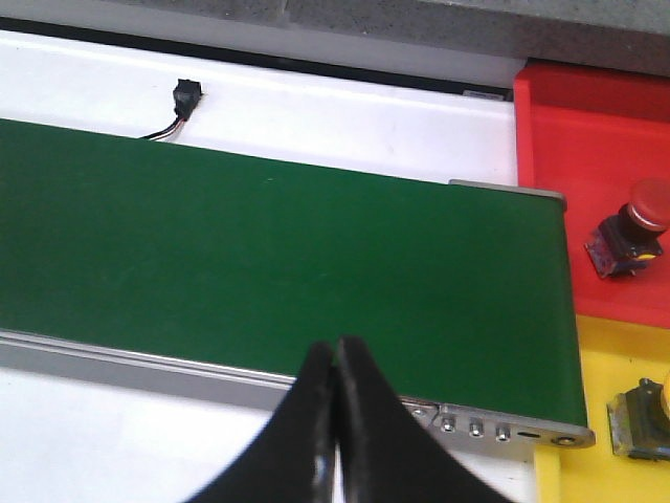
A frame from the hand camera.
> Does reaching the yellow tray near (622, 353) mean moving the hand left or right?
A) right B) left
A)
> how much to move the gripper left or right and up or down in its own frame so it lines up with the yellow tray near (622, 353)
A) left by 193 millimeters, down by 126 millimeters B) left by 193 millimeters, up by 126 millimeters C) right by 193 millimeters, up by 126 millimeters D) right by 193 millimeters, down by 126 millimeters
D)
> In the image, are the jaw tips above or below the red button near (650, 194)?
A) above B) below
B)
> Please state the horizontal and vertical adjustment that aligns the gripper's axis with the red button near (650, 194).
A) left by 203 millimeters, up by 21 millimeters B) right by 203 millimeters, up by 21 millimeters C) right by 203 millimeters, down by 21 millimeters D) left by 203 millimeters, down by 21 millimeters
C)
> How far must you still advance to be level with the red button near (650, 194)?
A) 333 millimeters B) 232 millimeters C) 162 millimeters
B)
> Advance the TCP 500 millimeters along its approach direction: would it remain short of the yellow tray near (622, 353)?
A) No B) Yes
A)
